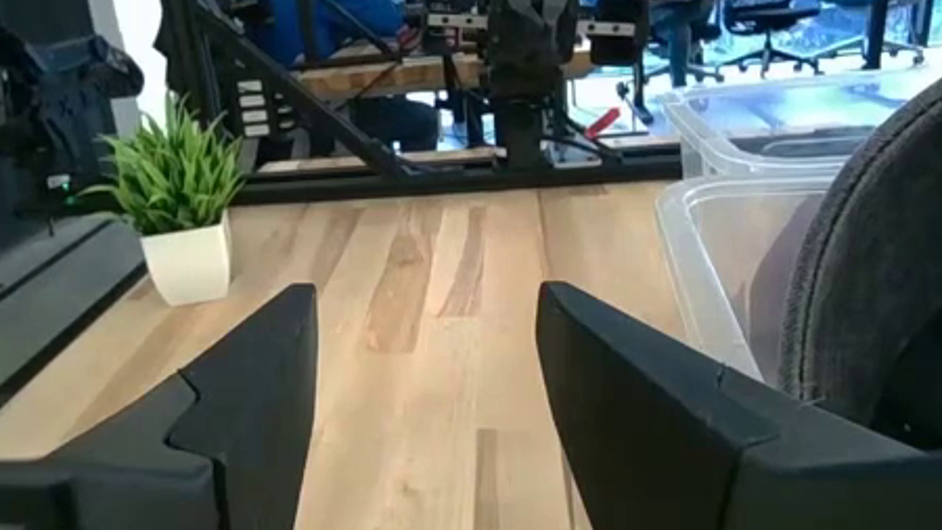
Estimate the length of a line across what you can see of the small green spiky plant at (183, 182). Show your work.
Physical span ≈ 10.2 cm
Edge pixels: (116, 136), (223, 210)
Span in the image = sqrt((223 - 116)^2 + (210 - 136)^2) = 130 px
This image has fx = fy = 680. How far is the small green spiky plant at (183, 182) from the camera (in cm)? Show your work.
Distance = focal length * physical span / span in the image = 680 * 10.2 / 130 = 53.4 cm
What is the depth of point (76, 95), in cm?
81.6
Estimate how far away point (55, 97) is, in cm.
77.7
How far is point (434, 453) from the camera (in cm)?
36.5
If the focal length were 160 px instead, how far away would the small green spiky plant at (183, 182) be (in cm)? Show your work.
Distance = focal length * physical span / span in the image = 160 * 10.2 / 130 = 12.6 cm
